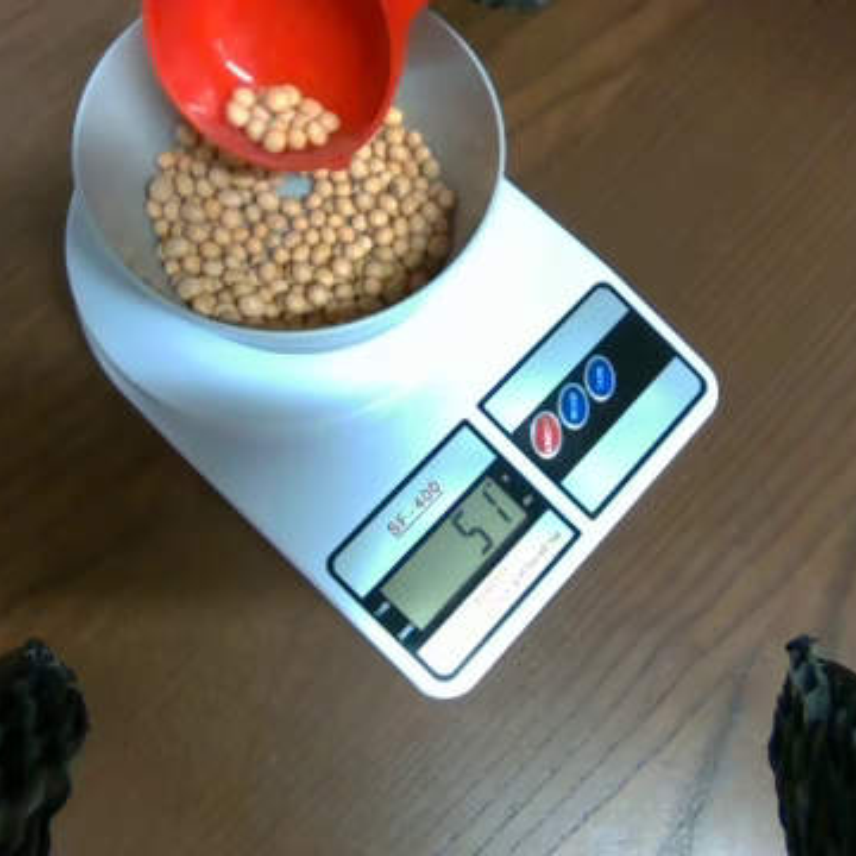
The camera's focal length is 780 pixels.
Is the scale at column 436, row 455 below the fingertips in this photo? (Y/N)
N.
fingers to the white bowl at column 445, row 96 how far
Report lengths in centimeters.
Roughly 20.0 centimeters.
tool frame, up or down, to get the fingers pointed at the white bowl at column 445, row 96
It's up in the gripper's frame.
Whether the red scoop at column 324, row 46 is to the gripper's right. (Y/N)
N.
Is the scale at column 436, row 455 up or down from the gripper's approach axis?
The gripper should go down.
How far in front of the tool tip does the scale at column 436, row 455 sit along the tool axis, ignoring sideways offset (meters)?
Something like 0.157 meters.
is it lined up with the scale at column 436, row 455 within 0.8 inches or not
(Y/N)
N.
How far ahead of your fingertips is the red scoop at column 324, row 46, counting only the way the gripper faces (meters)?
Around 0.153 meters to go.
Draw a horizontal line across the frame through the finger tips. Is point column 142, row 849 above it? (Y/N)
N.
